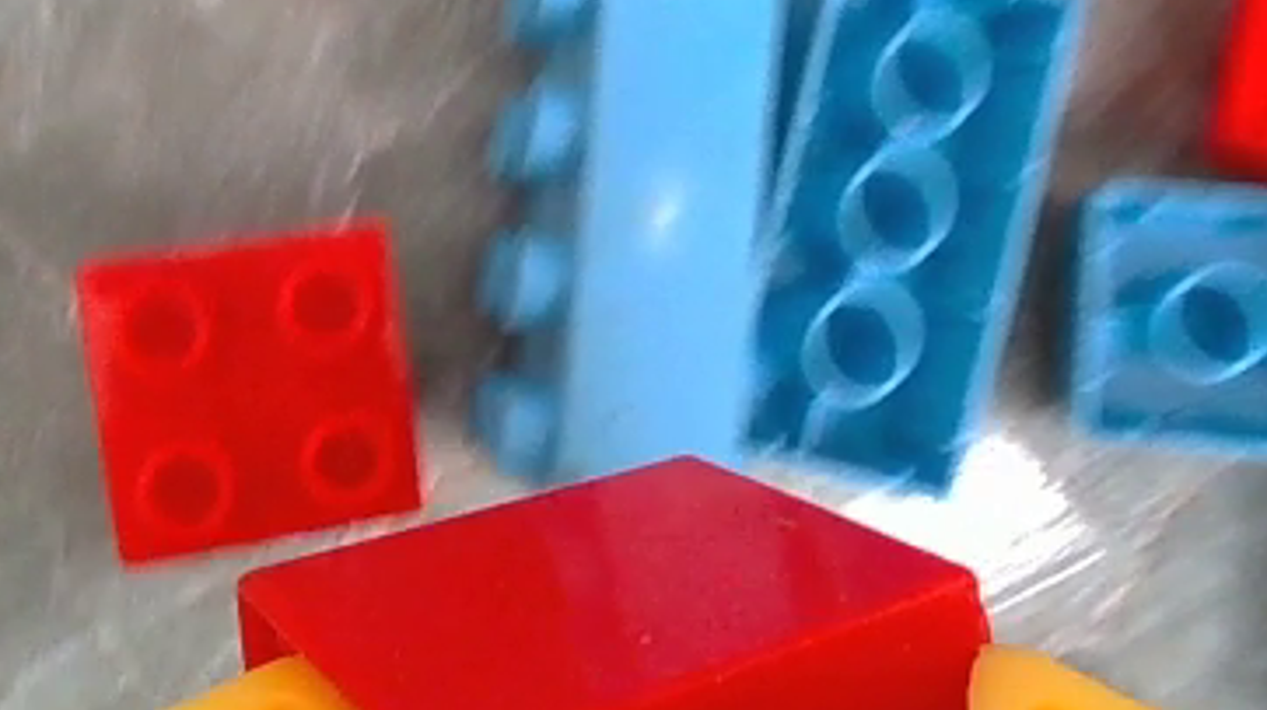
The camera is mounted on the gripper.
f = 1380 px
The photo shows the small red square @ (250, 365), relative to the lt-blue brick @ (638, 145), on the left.
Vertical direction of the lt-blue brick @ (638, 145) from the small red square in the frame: up
